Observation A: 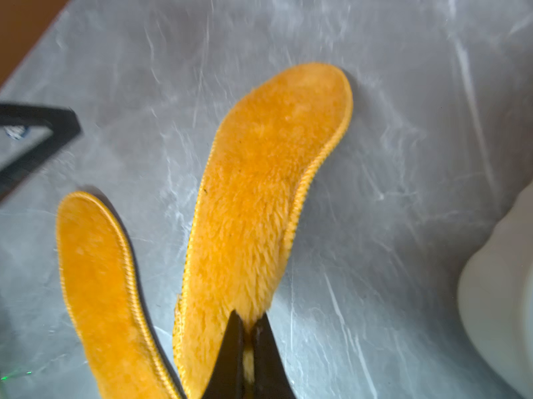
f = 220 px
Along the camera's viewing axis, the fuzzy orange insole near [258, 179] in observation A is 107 mm out.
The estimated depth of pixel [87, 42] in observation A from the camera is 256 mm.
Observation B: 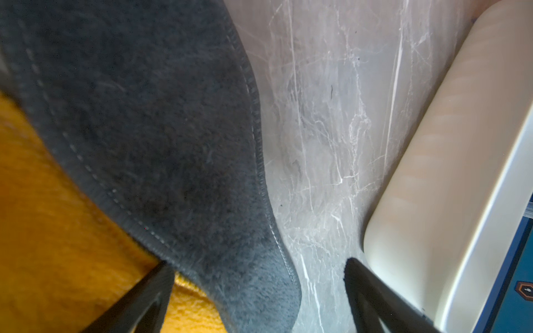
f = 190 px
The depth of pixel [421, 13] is 170 mm.
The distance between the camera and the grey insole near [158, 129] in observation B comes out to 79 mm.
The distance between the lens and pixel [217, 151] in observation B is 94 mm.
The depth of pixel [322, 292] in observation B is 179 mm.
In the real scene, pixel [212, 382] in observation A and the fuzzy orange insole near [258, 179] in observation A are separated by 73 mm, point to point.
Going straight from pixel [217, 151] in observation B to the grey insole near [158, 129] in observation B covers 27 mm.
